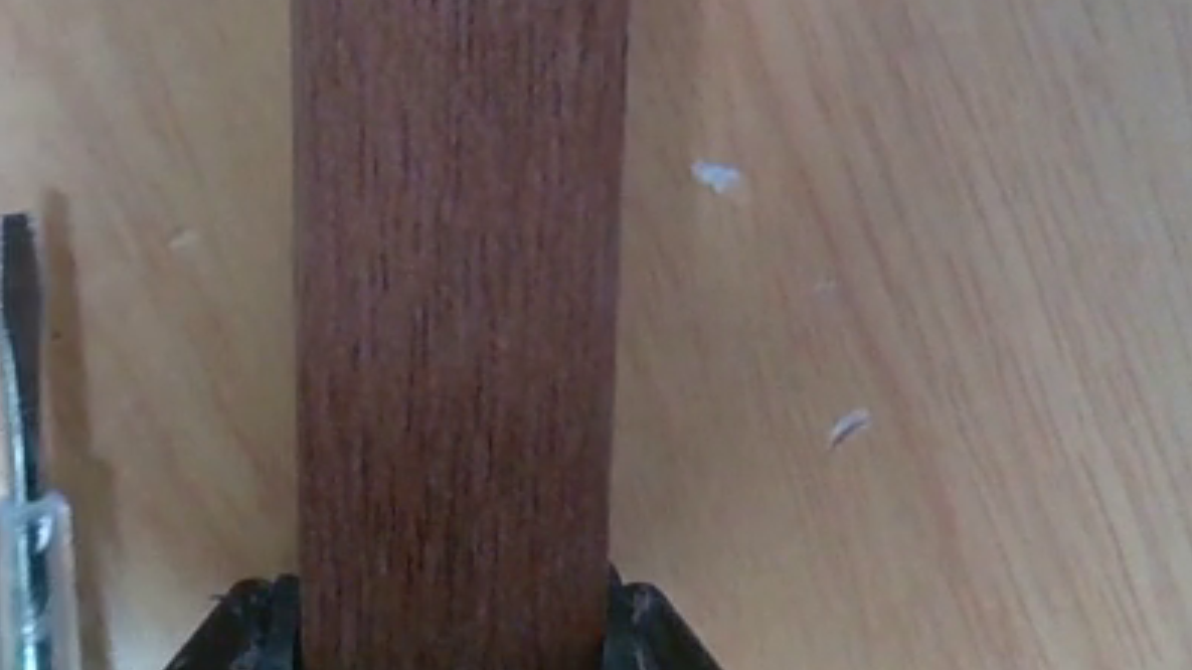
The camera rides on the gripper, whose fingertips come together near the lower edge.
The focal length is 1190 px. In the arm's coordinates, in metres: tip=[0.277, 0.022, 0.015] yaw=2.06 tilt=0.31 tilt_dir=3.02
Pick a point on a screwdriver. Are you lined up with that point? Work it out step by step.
Screwdriver: at (37, 620)
Going straight down, the gripper lands at: (447, 651)
Offset right in the image: about -0.033 m
Offset up in the image: about 0.002 m
Image right, in the arm's axes = (cos(yaw), sin(yaw)) = (cos(2.06), sin(2.06)) = (-0.470, 0.883)
Image up, in the arm's axes = (-sin(yaw), cos(yaw)) = (-0.883, -0.470)
Move = offset right * image right + offset up * image up = -0.033 * (-0.470, 0.883) + 0.002 * (-0.883, -0.470) = (0.014, -0.030) m
Goal = tip + move = (0.277, 0.022) + (0.014, -0.030) = (0.291, -0.008) m
Length of the move = sqrt(0.014^2 + (-0.030)^2) = 0.033 m
Lined up (within 0.02 m)? 0.033 >= 0.02, so no
